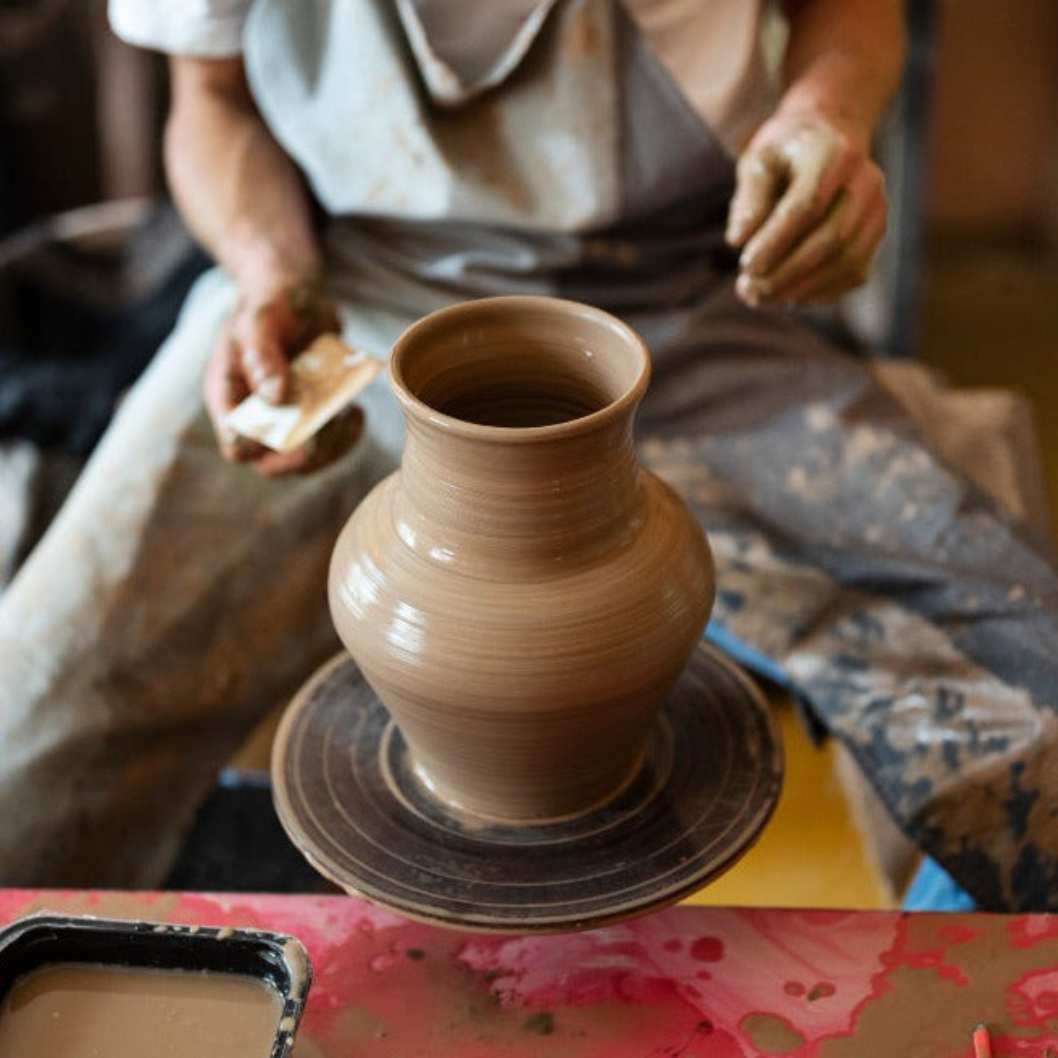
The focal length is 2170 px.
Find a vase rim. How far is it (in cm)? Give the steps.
Location: (520, 307)
Opposite edges: (387, 368), (649, 365)
Span in pixels = √((649 − 387)² + (368 − 365)²) = 262 px
Physical span ≈ 12.0 cm
Distance from the camera = focal length × physical span ÷ span in pixels = 2170 × 12.0 ÷ 262 = 99.4 cm
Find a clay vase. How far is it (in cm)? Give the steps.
Location: (523, 563)
Opposite edges: (518, 297), (528, 820)
Span in pixels = √((528 − 518)² + (820 − 297)²) = 523 px
Physical span ≈ 24.0 cm
Distance from the camera = focal length × physical span ÷ span in pixels = 2170 × 24.0 ÷ 523 = 99.6 cm
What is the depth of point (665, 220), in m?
1.345
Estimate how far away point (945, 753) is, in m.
1.156
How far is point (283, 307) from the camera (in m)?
1.245
